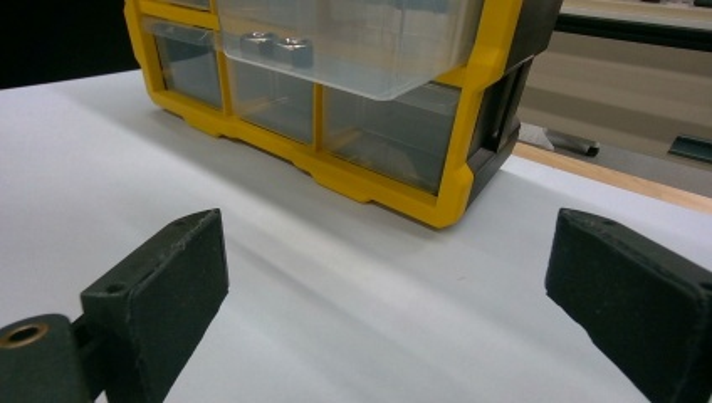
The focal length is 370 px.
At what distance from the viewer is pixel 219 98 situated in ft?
1.24

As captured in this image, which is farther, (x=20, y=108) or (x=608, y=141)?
(x=608, y=141)

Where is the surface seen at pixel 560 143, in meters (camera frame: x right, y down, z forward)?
(0.977, -0.276, 1.733)

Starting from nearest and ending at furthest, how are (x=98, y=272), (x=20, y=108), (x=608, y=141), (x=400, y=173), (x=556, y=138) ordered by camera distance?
1. (x=98, y=272)
2. (x=400, y=173)
3. (x=20, y=108)
4. (x=608, y=141)
5. (x=556, y=138)

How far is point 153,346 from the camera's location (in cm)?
6.4

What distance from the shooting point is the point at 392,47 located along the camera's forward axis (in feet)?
0.50

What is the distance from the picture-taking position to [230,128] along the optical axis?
14.35 inches

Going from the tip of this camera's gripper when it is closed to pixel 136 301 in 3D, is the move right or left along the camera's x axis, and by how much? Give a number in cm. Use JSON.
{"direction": "left", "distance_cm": 4.4}

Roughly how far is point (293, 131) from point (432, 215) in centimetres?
15.3

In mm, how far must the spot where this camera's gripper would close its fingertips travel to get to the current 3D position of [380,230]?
158

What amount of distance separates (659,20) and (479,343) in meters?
0.99

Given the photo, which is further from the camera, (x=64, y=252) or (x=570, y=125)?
(x=570, y=125)

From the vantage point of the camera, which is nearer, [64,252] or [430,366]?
[430,366]

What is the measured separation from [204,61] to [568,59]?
1154 millimetres

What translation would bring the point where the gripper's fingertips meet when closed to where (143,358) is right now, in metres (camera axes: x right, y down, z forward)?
(-0.045, 0.020, -0.051)

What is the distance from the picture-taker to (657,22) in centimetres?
78.4

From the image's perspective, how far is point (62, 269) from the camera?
0.22m

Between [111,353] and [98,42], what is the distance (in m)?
0.79

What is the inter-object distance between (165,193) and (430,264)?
214 mm

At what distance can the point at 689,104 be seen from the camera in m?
1.01

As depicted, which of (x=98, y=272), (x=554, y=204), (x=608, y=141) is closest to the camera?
(x=98, y=272)

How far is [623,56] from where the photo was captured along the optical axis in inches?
41.01

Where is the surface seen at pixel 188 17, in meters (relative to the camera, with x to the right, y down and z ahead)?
(-0.156, -0.173, 0.340)

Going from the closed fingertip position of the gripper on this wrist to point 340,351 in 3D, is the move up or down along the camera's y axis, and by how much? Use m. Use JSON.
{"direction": "down", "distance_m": 0.070}

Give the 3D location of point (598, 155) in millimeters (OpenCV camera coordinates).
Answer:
(1131, -214, 1684)

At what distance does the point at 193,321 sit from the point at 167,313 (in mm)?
11

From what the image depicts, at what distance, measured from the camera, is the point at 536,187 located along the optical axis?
340mm
